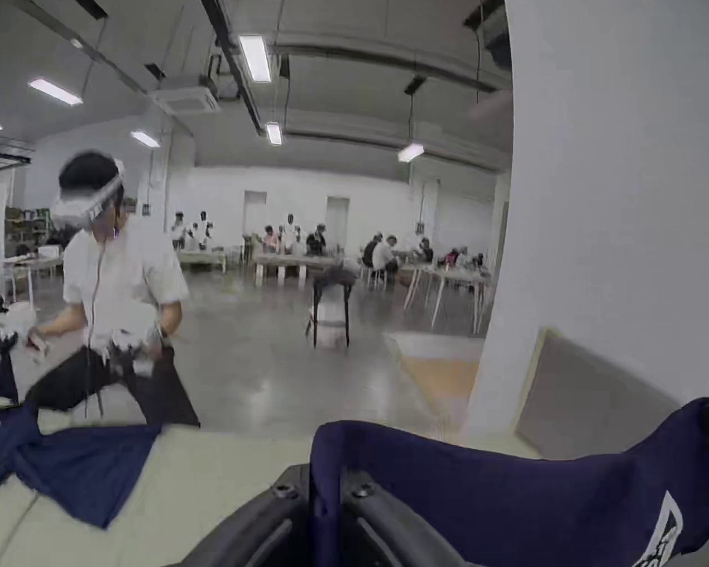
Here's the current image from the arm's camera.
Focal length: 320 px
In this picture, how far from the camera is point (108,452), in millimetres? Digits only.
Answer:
556
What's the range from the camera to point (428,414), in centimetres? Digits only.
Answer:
202.5
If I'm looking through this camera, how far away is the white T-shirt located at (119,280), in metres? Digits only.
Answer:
0.823
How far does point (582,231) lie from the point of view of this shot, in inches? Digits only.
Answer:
36.0
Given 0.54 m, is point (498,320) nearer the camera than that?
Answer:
nope
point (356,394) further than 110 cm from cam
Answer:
yep
